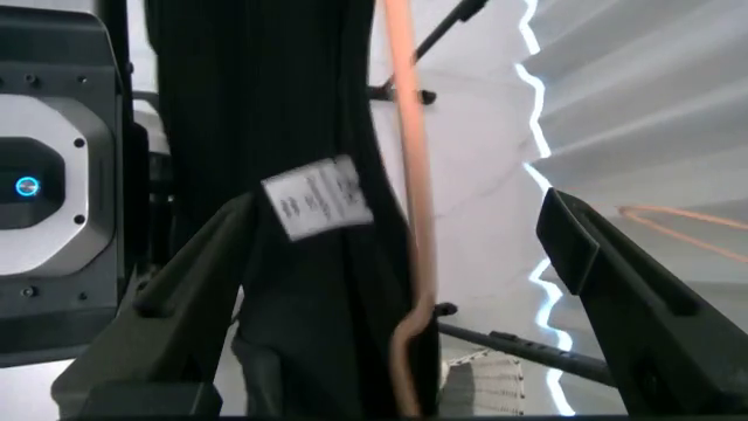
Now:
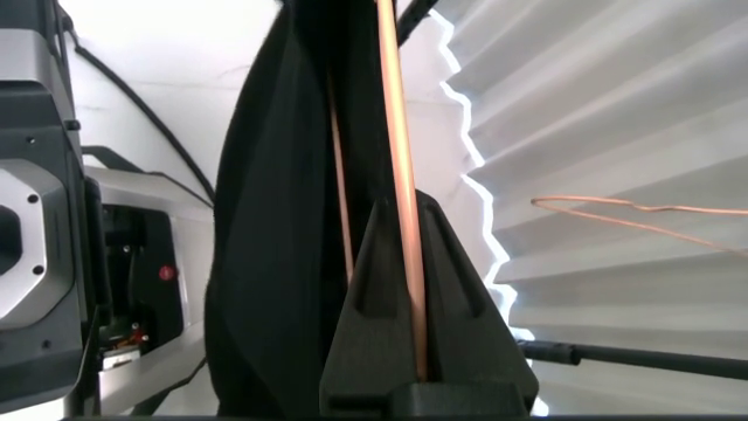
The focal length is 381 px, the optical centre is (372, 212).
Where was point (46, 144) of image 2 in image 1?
[97, 85]
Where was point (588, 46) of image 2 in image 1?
[700, 32]
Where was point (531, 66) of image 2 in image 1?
[622, 51]
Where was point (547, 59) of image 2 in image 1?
[644, 44]
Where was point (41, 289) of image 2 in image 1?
[81, 239]
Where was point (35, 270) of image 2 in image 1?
[76, 219]
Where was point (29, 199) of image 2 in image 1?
[76, 143]
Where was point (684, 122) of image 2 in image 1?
out of view
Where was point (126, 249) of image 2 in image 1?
[171, 199]
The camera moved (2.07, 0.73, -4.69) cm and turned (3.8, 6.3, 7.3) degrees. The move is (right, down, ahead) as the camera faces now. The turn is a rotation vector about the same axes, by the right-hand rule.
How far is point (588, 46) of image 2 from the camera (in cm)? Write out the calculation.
In image 1: (700, 32)
Lens distortion: small
With the camera's turn undone = (700, 32) rotated by (-3.8, -6.3, -7.3) degrees = (605, 41)
Shift in x = 605 - 588 = 17 px
Pixels from centre = 605 - 372 = 233 px
Depth = (focal length · move right - pixels from centre · move ahead) / shift = (381 · 2.07 - 233 · (-4.69)) / 17 = (788.67 - (-1092.77)) / 17 = 1881.44 / 17 = 110.7 cm
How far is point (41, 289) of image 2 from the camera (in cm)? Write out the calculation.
In image 1: (81, 239)
Lens distortion: small
With the camera's turn undone = (81, 239) rotated by (-3.8, -6.3, -7.3) degrees = (13, 312)
Shift in x = 13 - 41 = -28 px
Pixels from centre = 13 - 372 = -359 px
Depth = (focal length · move right - pixels from centre · move ahead) / shift = (381 · 2.07 - (-359) · (-4.69)) / (-28) = (788.67 - 1683.71) / (-28) = -895.04 / (-28) = 32.0 cm
